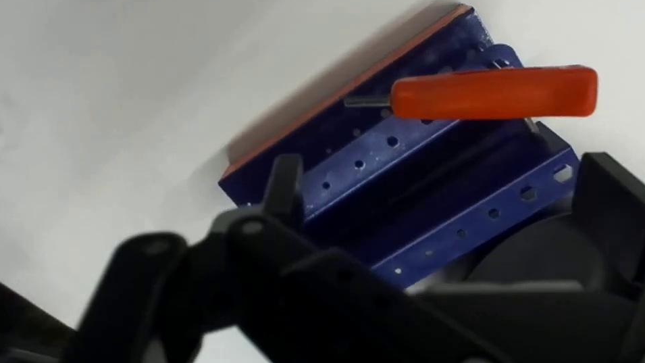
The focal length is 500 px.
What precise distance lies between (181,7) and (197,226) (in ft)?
0.454

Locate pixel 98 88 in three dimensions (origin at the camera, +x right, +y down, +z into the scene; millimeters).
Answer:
(-131, -55, 302)

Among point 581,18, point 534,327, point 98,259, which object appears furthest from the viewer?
point 98,259

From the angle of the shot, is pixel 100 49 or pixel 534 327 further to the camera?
pixel 100 49

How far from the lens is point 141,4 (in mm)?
280

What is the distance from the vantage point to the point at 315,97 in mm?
296

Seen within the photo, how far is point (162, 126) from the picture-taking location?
0.307 metres

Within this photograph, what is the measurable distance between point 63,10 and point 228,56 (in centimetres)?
9.4

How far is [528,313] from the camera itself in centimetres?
8.7

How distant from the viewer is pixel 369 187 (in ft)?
0.945

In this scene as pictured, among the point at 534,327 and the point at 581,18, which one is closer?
the point at 534,327

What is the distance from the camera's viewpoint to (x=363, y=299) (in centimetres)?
8.2

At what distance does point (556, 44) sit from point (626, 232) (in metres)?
0.193

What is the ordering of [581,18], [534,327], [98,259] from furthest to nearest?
[98,259] > [581,18] > [534,327]

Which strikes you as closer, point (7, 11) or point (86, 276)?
point (7, 11)

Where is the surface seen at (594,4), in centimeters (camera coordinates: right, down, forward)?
(15.6, -10.2, 26.9)

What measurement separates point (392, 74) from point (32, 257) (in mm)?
274

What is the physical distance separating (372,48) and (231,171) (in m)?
0.110

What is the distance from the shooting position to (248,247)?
103 mm

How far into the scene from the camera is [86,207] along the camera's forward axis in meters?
0.335

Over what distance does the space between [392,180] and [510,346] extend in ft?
0.678

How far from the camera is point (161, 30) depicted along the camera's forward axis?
28.4cm

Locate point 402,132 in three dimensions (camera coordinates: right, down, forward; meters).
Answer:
(0.043, -0.026, 0.262)
